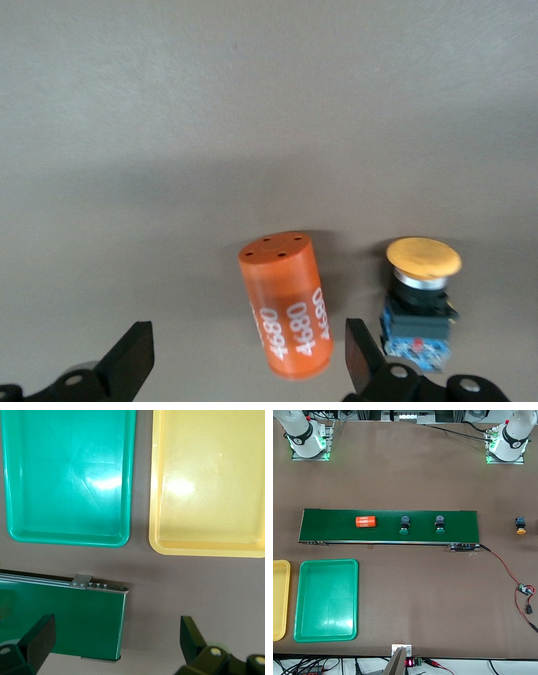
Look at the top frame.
- what is distance of the yellow-orange button located at 420,302 to the camera
Give it in centimeters. A rough figure will do.
- 19 cm
- I'd like the distance from the camera to pixel 36,314. Give it in centimeters. A rough figure will do.
- 26 cm
- Which is nearer to us in this shot, pixel 292,139 or pixel 8,246?
- pixel 292,139
- What depth does the camera see pixel 303,387 at? Give it in centimeters. A rough figure will do.
- 25 cm
